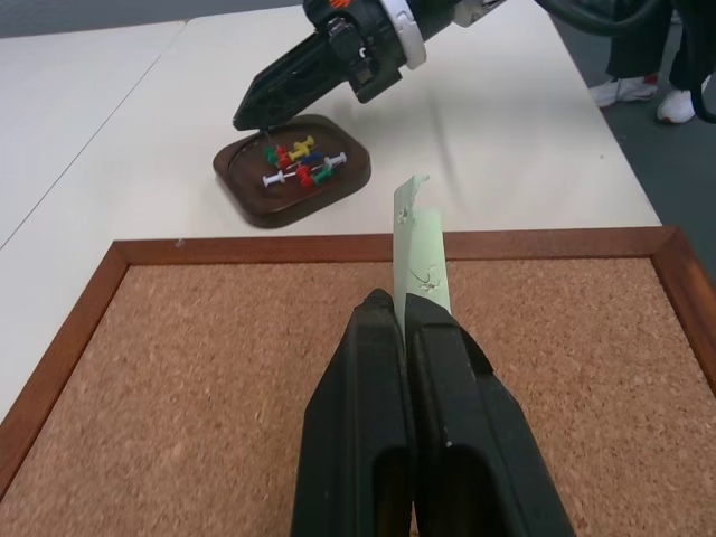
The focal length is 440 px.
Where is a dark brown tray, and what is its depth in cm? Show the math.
Position in the image: (276, 206)
Edge pixels: (234, 197), (353, 139)
Apparent size = √((353 − 234)² + (197 − 139)²) = 132 px
Actual size ≈ 8.4 cm
Depth = focal length × actual size ÷ apparent size = 440 × 8.4 ÷ 132 = 28.0 cm
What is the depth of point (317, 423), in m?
0.063
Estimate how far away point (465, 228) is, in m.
0.238
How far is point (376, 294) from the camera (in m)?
0.115
